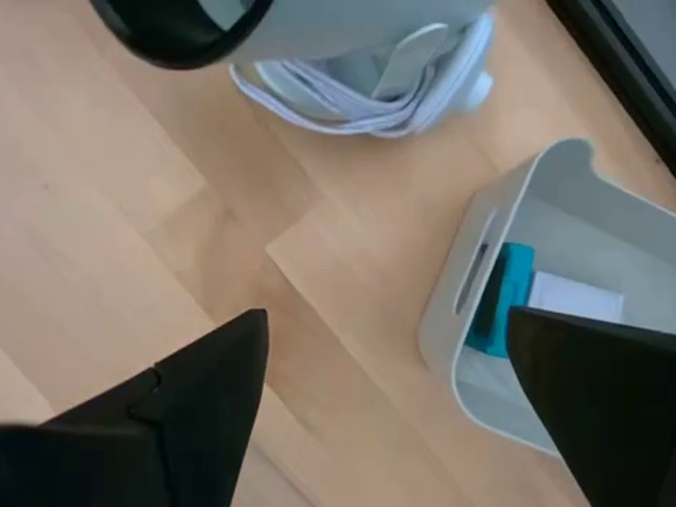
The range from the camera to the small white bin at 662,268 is 29.5 centimetres.
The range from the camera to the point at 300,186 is 26.9 centimetres.
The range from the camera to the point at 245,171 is 26.5 centimetres.
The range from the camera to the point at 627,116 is 29.7 centimetres.
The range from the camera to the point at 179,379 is 7.1 centimetres.
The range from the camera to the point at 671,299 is 29.5 centimetres.
